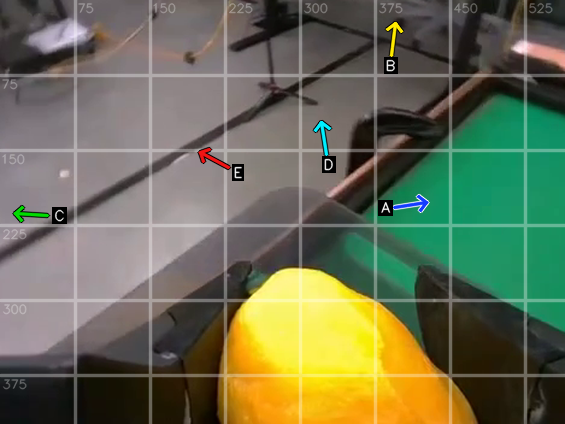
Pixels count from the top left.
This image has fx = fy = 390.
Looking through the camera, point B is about 2.5 m away.
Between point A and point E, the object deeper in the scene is point E.
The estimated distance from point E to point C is 0.8 m.
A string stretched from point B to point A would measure 2.6 m.
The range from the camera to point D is 1.8 m.
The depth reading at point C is 1.6 m.
